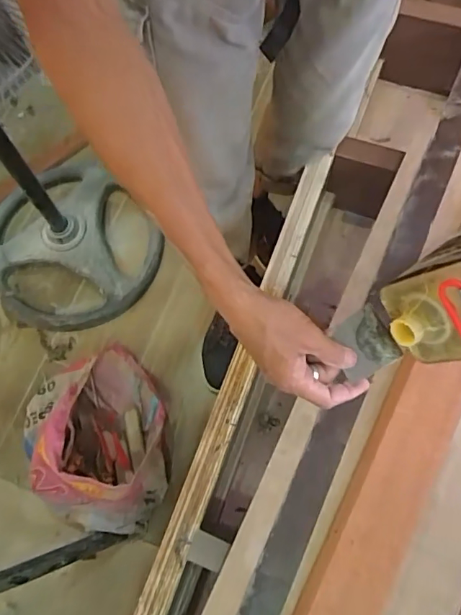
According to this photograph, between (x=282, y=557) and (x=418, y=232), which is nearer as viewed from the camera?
(x=282, y=557)

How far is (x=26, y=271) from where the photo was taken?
1104 millimetres

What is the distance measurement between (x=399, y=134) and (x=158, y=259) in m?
0.567

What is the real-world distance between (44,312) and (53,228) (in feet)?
0.594

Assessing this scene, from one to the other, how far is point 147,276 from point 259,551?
2.196 ft

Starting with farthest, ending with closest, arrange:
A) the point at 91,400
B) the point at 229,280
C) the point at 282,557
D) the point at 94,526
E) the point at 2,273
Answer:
the point at 2,273
the point at 91,400
the point at 94,526
the point at 282,557
the point at 229,280

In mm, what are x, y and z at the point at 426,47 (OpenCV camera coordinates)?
(470, -623, 1147)

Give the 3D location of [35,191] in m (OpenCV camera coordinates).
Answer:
(-0.369, -0.220, 0.908)

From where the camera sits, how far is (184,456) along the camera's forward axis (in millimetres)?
970

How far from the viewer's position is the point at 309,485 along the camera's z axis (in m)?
0.575

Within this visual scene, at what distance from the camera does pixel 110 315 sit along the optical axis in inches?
41.65

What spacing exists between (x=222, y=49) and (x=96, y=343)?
673mm

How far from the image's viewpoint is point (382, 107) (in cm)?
94.4

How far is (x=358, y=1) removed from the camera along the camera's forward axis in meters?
0.498

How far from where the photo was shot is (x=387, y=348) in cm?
45.6

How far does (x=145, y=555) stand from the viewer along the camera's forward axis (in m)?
0.911

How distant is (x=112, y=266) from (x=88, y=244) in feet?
0.225

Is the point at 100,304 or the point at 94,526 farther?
the point at 100,304

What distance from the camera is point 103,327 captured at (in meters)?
1.049

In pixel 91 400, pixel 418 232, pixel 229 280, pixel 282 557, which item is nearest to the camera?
pixel 229 280

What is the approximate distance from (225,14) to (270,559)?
22.88 inches

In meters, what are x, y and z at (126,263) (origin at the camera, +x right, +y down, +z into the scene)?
(-0.233, -0.097, 1.072)

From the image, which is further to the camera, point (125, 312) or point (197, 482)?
point (125, 312)
